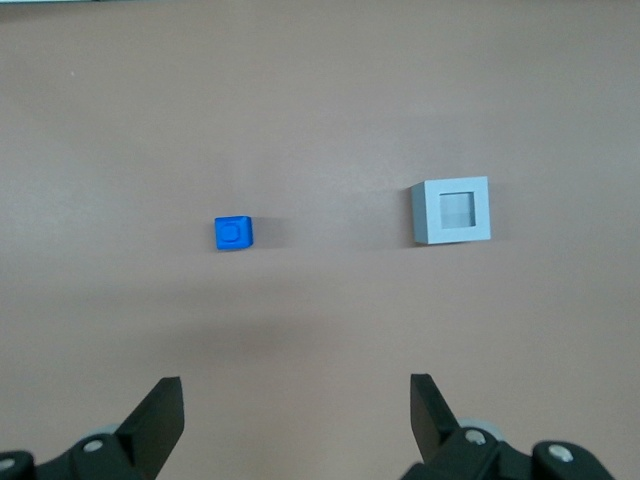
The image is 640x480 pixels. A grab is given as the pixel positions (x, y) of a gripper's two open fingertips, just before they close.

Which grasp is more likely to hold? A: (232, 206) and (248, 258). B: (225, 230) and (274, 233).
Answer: A

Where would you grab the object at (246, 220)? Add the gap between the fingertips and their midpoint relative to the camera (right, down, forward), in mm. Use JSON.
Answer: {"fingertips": [[213, 235], [259, 230]], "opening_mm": 69, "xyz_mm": [-132, -12, 578]}

